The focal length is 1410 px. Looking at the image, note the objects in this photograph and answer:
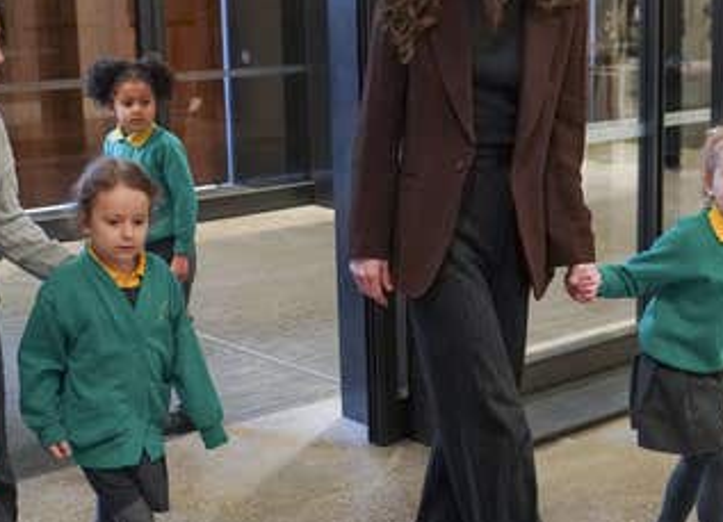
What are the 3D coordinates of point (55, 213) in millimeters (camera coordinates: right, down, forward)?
(-1782, -279, 8195)

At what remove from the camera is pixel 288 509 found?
3.71 meters

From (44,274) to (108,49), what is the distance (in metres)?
6.11

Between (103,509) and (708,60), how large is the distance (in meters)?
3.12

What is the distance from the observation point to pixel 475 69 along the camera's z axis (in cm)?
267

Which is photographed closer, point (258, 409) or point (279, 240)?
point (258, 409)

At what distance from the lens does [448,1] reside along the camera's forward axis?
8.75ft

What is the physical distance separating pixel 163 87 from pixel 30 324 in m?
1.59

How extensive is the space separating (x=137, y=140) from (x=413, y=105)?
1569 millimetres

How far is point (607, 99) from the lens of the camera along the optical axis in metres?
4.75

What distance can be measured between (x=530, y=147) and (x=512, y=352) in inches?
16.9

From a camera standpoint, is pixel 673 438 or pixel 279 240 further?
pixel 279 240

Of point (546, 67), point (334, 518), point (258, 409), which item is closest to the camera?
point (546, 67)

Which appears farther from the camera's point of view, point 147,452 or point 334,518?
point 334,518

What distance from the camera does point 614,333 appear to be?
4.96 metres

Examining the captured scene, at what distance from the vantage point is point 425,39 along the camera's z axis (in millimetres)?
2665

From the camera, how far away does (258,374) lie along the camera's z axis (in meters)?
5.10

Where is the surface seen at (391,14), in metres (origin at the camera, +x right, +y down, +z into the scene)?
(0.06, -0.47, 2.68)

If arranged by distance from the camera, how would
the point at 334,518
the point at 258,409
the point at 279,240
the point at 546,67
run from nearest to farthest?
1. the point at 546,67
2. the point at 334,518
3. the point at 258,409
4. the point at 279,240

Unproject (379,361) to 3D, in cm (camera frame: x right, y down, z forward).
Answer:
(5, 30, 417)

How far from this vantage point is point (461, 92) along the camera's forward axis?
264cm

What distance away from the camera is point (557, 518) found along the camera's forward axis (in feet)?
11.8

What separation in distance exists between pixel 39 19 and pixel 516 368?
6.24 metres
